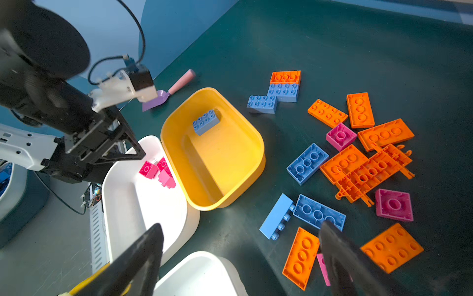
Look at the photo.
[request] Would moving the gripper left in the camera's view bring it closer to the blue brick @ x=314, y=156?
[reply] No
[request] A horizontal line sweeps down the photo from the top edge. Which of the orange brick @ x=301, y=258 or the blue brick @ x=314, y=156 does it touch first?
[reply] The blue brick
